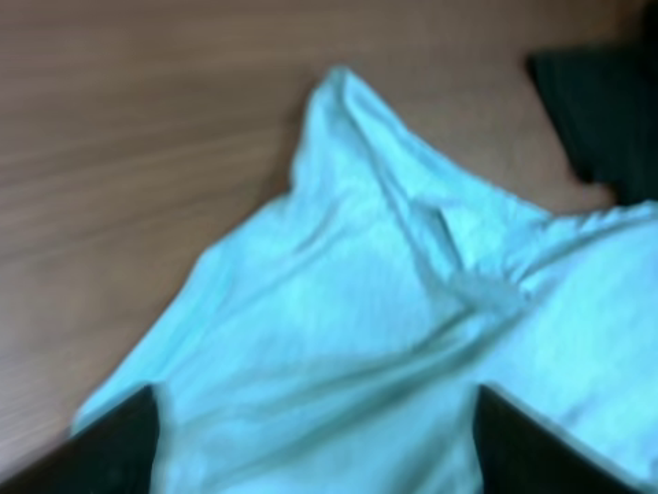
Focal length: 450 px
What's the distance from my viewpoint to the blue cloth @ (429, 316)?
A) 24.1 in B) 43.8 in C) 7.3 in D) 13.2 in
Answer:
D
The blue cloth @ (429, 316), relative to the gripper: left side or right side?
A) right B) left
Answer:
A
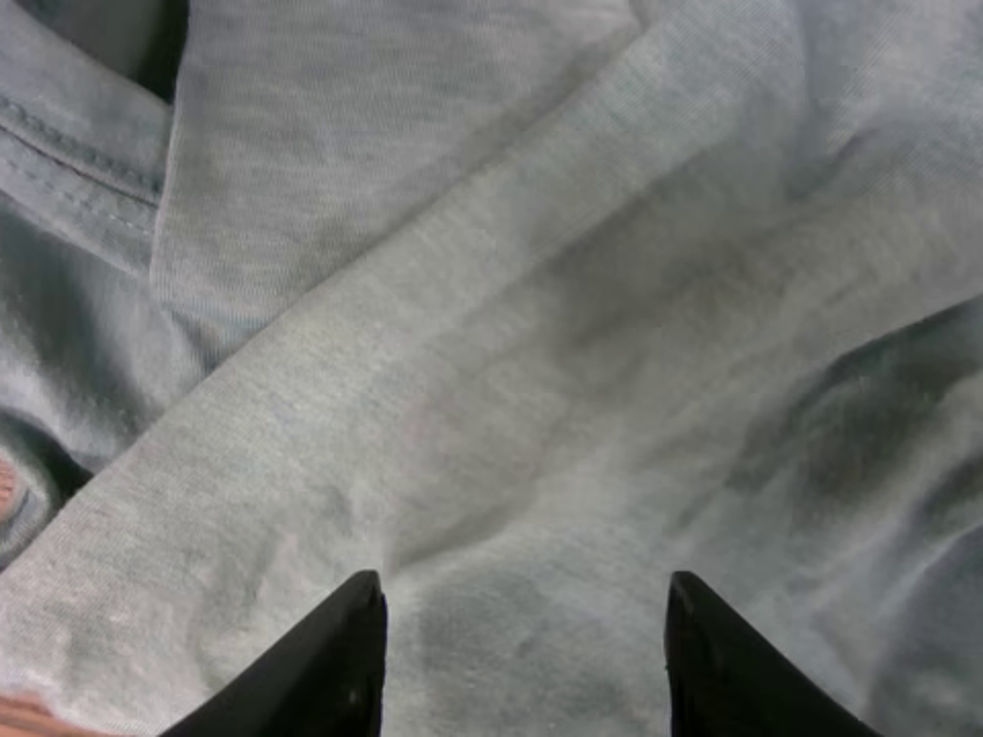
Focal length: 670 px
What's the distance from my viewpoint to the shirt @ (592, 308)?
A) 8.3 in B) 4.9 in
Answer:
B
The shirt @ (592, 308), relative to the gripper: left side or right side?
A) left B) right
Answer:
B
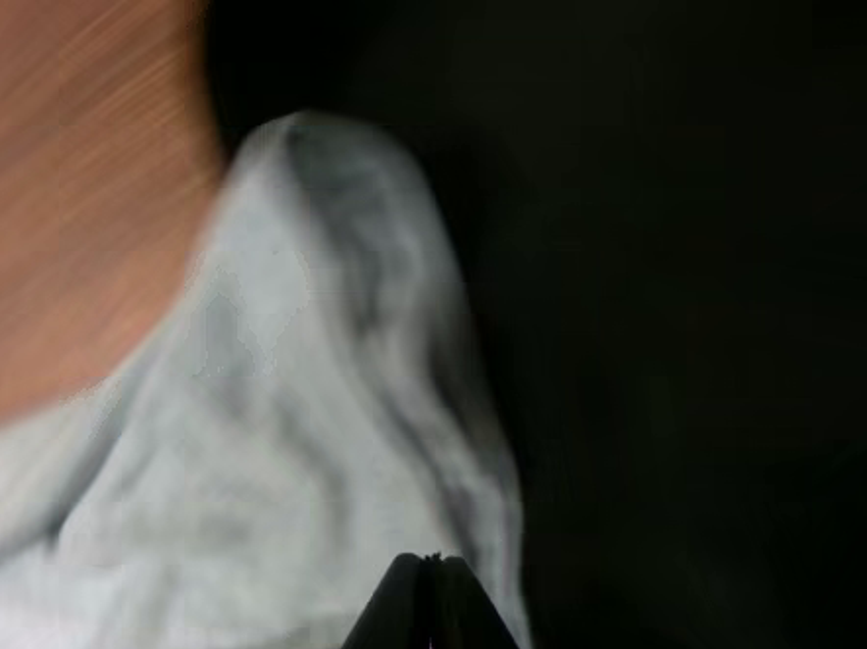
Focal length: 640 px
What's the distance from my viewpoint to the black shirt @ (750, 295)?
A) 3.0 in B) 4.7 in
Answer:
B
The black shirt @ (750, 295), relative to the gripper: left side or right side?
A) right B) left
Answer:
A
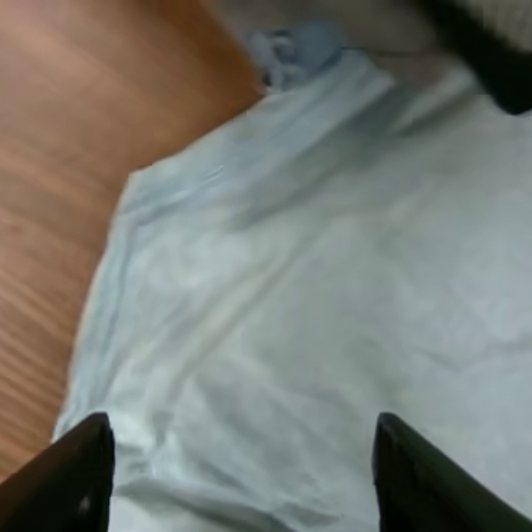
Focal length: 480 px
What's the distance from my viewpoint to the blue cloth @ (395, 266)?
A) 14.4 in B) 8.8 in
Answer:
B
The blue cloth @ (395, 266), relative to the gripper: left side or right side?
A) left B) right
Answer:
B
